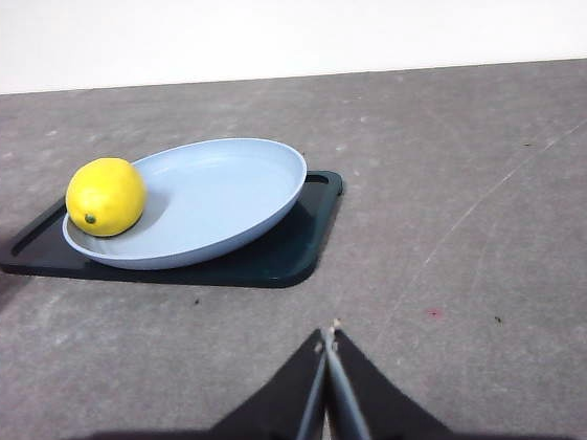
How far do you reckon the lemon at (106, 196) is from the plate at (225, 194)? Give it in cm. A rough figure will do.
10
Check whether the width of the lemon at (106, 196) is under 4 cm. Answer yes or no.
No
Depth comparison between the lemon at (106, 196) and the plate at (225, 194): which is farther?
plate
